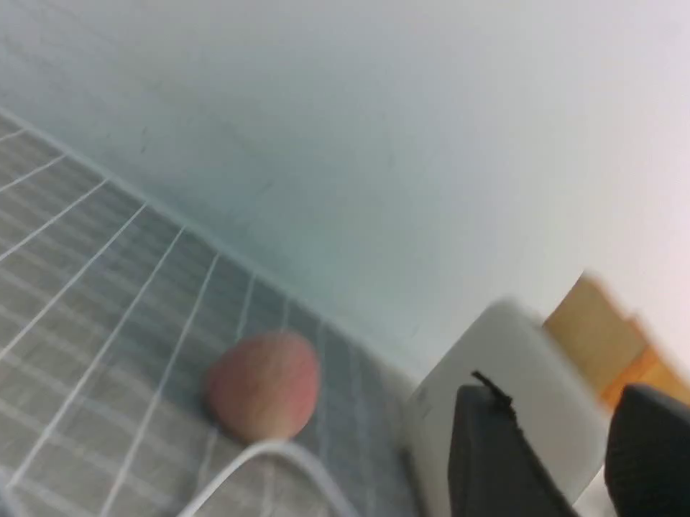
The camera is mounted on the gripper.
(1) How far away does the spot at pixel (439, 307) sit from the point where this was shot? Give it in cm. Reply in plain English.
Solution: 83 cm from the camera.
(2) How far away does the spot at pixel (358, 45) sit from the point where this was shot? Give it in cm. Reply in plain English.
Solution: 70 cm from the camera.
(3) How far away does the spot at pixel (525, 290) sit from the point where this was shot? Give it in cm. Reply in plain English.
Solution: 83 cm from the camera.
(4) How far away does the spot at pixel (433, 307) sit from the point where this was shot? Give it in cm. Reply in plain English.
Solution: 83 cm from the camera.
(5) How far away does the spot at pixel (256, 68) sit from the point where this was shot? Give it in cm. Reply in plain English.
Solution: 71 cm from the camera.
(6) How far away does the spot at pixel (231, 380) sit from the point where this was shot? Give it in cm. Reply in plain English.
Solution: 44 cm from the camera.
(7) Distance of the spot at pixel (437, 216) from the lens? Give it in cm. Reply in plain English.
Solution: That's 79 cm.
